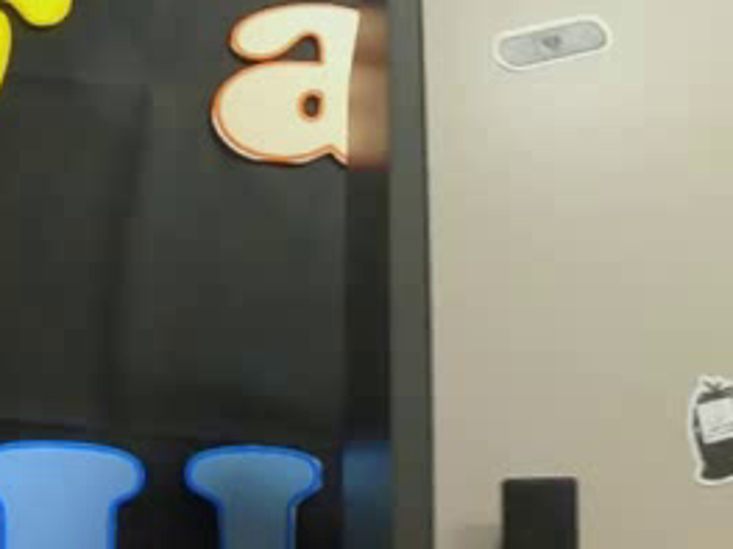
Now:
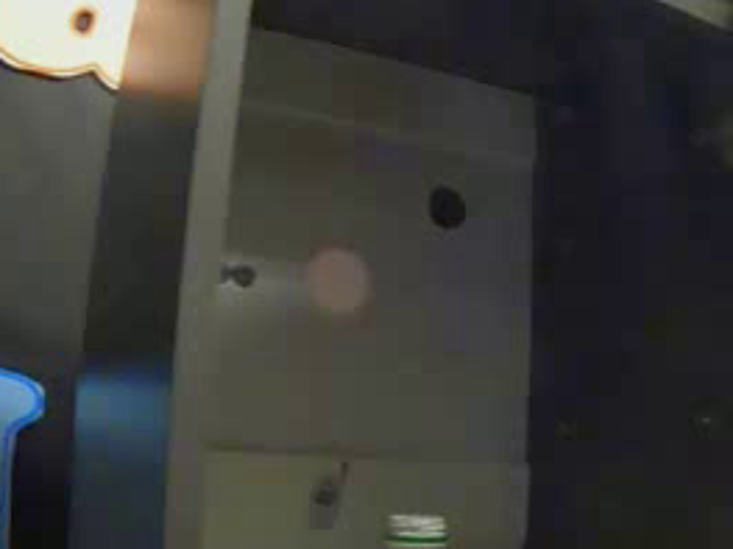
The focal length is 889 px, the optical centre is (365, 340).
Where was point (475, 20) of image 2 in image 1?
hidden
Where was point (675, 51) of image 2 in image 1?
out of view
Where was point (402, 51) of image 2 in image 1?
hidden
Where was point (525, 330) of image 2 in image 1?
out of view
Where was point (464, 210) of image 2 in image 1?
hidden
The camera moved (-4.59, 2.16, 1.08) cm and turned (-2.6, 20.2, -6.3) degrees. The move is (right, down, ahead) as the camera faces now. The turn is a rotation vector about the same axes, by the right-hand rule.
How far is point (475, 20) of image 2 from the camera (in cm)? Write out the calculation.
In image 1: hidden, so can't triangulate
Depth by eye ≈ 61.6 cm
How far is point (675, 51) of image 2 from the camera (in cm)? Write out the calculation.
In image 1: out of view, so can't triangulate
Depth by eye ≈ 60.3 cm
